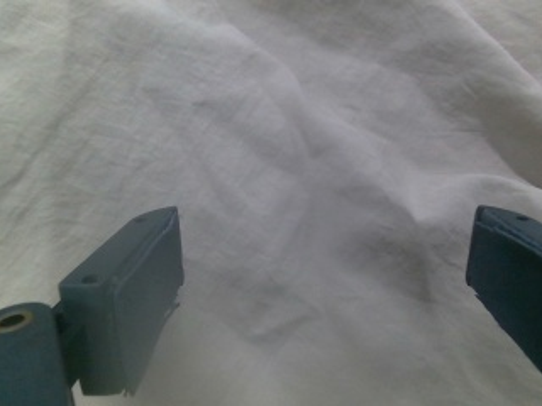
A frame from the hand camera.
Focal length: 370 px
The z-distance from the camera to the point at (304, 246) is 5 in.
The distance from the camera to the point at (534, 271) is 3 in.
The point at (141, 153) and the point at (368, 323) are 3 in apart.
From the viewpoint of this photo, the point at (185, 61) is 5 in away.
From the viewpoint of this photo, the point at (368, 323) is 5 in away.
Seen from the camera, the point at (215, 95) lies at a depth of 5 in.
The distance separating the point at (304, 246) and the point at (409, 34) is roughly 4 in.
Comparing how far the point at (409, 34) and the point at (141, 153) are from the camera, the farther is the point at (409, 34).
